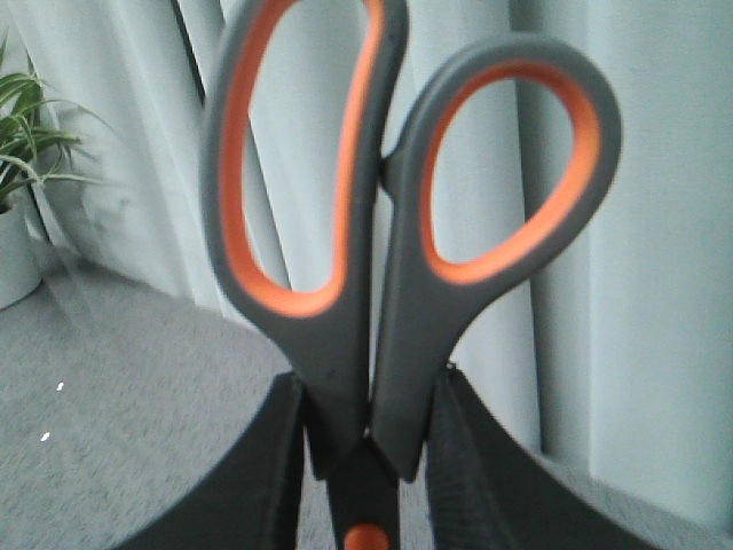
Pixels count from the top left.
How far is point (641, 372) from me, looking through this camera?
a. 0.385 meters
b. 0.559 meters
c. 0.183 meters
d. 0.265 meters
a. 0.385 meters
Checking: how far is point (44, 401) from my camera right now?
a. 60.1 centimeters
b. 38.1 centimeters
a. 60.1 centimeters
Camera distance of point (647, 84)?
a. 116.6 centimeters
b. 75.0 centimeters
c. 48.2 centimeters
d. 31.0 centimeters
d. 31.0 centimeters
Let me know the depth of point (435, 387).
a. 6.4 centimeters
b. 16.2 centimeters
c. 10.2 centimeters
c. 10.2 centimeters
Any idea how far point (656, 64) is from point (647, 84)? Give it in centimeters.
1.1 centimeters
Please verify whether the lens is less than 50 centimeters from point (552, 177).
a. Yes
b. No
a. Yes
